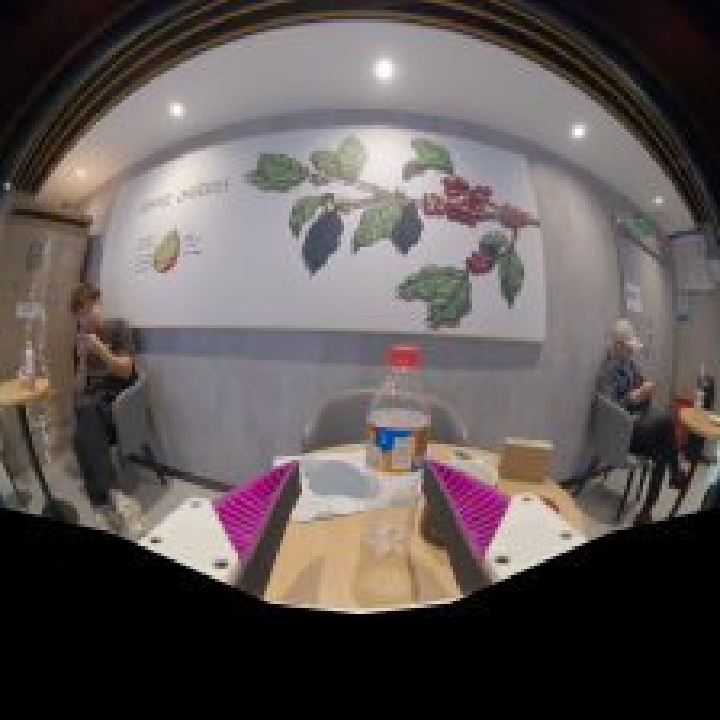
[INFO] camera range gap the spot at pixel (567, 326) over the spot at pixel (515, 470): 0.91 m
[INFO] distance camera to the spot at pixel (528, 432): 1.45 m
[INFO] line length the spot at pixel (316, 393) to the spot at pixel (464, 181): 1.42 m
[INFO] the spot at pixel (464, 181) camera distance: 1.25 m
[INFO] camera range to the spot at pixel (368, 175): 1.25 m
[INFO] range to the spot at pixel (432, 226): 1.28 m
[INFO] distance from the spot at pixel (567, 326) to the spot at pixel (528, 432): 0.70 m
[INFO] camera depth of the spot at pixel (316, 393): 1.43 m
